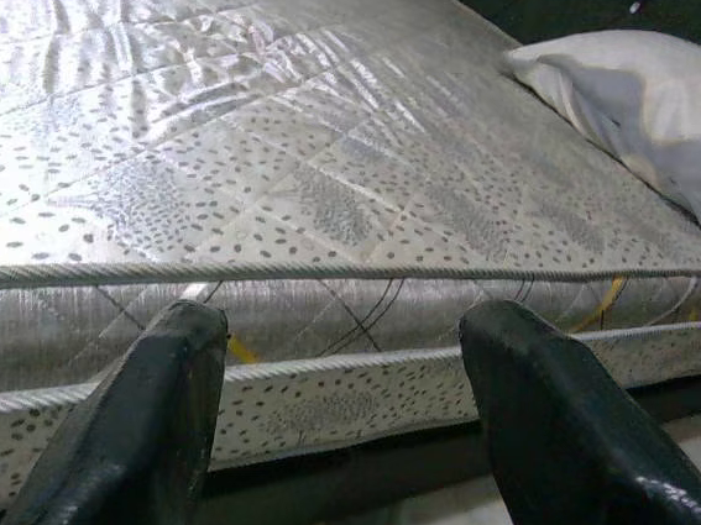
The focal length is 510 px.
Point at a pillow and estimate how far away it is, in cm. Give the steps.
Pixel: (624, 87)
Edge pixels: (598, 144), (677, 39)
Apparent span = sqrt((677 - 598)^2 + (144 - 39)^2) = 131 px
True span ≈ 21.3 cm
Distance from the camera = focal length * true span / apparent span = 510 * 21.3 / 131 = 82.9 cm
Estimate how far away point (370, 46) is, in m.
0.816
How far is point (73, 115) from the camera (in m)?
0.396
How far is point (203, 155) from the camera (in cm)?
41.1
